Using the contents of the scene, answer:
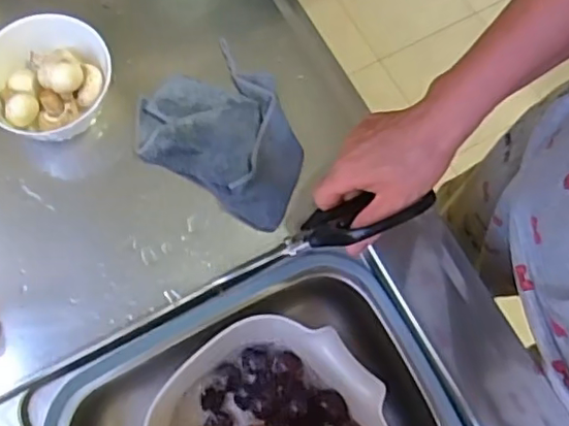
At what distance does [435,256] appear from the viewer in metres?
0.71

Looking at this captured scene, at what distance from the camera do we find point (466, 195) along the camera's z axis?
0.75 metres

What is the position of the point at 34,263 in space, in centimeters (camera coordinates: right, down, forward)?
(-24.2, 4.6, 57.6)

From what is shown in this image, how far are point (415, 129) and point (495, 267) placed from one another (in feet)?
0.95

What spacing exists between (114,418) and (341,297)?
0.863ft

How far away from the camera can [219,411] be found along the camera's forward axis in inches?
24.64

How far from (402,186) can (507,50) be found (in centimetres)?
12.4

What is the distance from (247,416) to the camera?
63.1 cm

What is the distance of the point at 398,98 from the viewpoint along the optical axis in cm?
147.8

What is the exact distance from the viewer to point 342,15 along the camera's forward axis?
154.9 cm

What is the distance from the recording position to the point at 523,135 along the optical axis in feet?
2.12

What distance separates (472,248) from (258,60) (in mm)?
339

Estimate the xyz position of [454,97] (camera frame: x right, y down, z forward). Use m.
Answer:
(0.125, -0.089, 0.461)

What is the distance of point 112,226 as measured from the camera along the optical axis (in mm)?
592

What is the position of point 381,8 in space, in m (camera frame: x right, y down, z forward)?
(0.254, -0.550, 1.594)

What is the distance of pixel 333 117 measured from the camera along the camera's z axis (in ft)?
2.15
